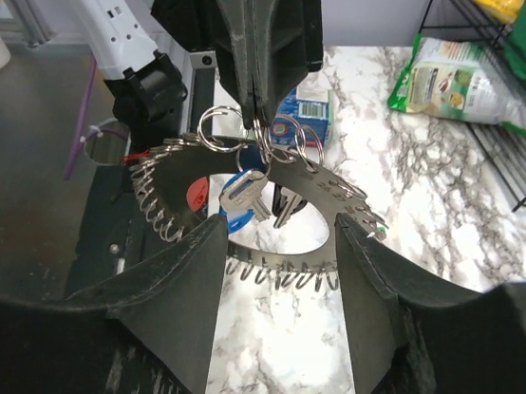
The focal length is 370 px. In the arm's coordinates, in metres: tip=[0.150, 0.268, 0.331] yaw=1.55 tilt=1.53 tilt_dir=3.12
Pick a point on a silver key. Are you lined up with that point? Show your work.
Silver key: at (240, 197)
Where the gripper would land if it went straight down: (260, 373)
Offset right in the image ≈ -0.017 m
Offset up in the image ≈ 0.024 m
Image right, in the arm's axes = (cos(yaw), sin(yaw)) = (cos(1.55), sin(1.55)) = (0.021, 1.000)
Image up, in the arm's axes = (-sin(yaw), cos(yaw)) = (-1.000, 0.021)
Move = offset right × image right + offset up × image up = -0.017 × (0.021, 1.000) + 0.024 × (-1.000, 0.021) = (-0.024, -0.016) m
Goal = tip + move = (0.150, 0.268) + (-0.024, -0.016) = (0.126, 0.252) m
Length of the move = √((-0.024)² + (-0.016)²) = 0.029 m
Lined up (within 0.02 m)? 0.029 ≥ 0.02, so no
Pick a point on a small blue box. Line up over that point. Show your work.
Small blue box: at (308, 104)
Where the gripper would land if it went straight down: (260, 373)
Offset right in the image ≈ 0.052 m
Offset up in the image ≈ 0.350 m
Image right, in the arm's axes = (cos(yaw), sin(yaw)) = (cos(1.55), sin(1.55)) = (0.021, 1.000)
Image up, in the arm's axes = (-sin(yaw), cos(yaw)) = (-1.000, 0.021)
Move = offset right × image right + offset up × image up = 0.052 × (0.021, 1.000) + 0.350 × (-1.000, 0.021) = (-0.349, 0.059) m
Goal = tip + move = (0.150, 0.268) + (-0.349, 0.059) = (-0.199, 0.327) m
Length of the move = √((-0.349)² + 0.059²) = 0.354 m
Lined up before moving (within 0.02 m)? 0.354 ≥ 0.02, so no
